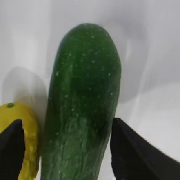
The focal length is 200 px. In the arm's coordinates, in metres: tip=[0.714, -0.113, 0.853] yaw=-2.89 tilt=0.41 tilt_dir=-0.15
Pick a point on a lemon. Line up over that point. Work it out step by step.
Lemon: pixel (29, 141)
Spot straight below the gripper: (87, 104)
Error right in the image ≈ -0.044 m
Error up in the image ≈ -0.030 m
Image right, in the arm's axes = (cos(yaw), sin(yaw)) = (cos(-2.89), sin(-2.89)) = (-0.969, -0.249)
Image up, in the arm's axes = (-sin(yaw), cos(yaw)) = (0.249, -0.969)
Move = error right * image right + error up * image up = -0.044 * (-0.969, -0.249) + (-0.030) * (0.249, -0.969) = (0.035, 0.040) m
Goal = tip + move = (0.714, -0.113) + (0.035, 0.040) = (0.749, -0.073) m
Length of the move = sqrt(0.035^2 + 0.040^2) = 0.053 m
Lined up before moving (within 0.02 m)? 0.053 >= 0.02, so no
